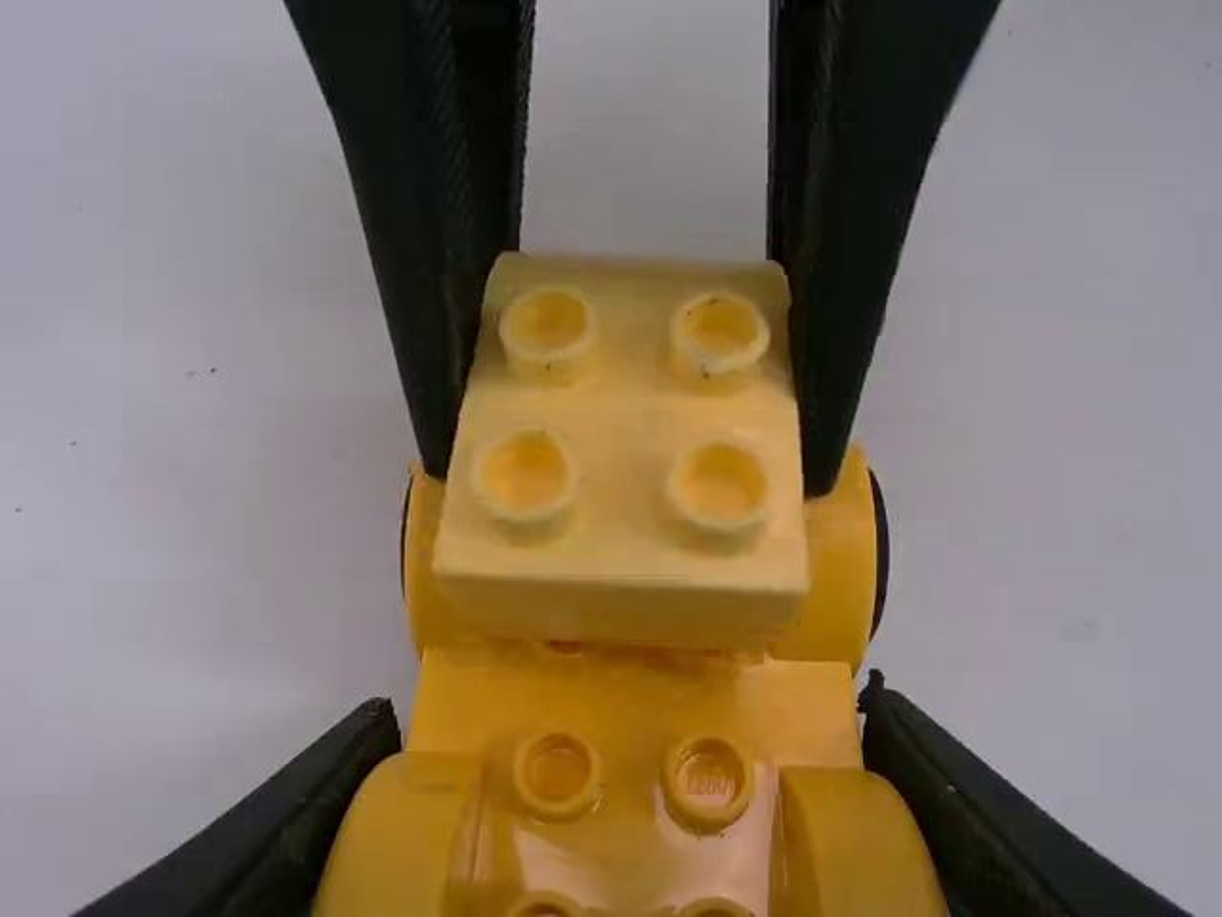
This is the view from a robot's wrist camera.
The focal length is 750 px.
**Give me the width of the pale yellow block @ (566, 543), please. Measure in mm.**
33 millimeters

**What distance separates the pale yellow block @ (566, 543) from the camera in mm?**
66 millimeters

